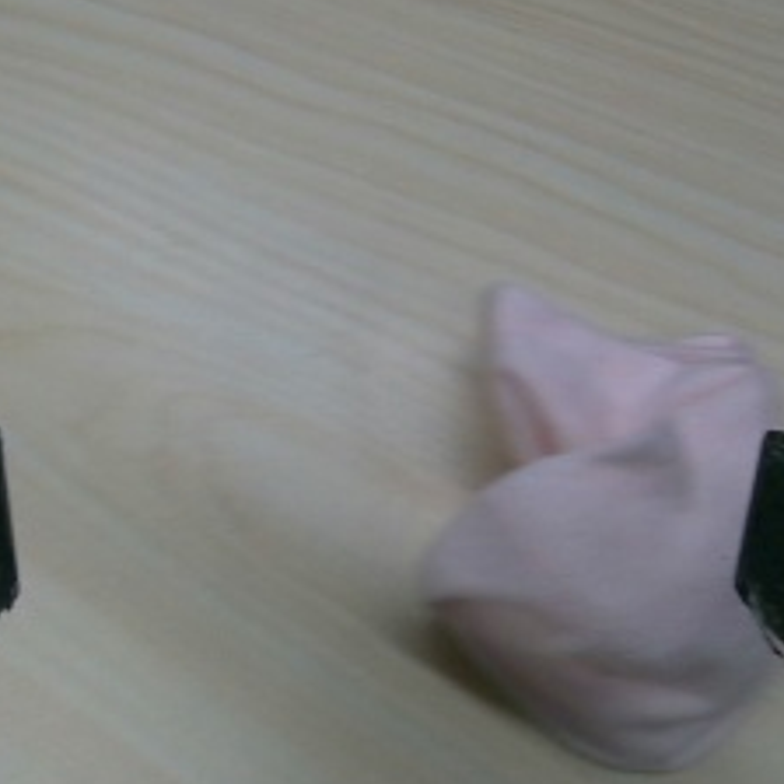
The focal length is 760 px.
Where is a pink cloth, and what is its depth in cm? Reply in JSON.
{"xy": [558, 610], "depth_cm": 13.7}
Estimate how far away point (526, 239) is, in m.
0.210
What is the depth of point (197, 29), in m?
0.250
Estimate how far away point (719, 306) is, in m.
0.197
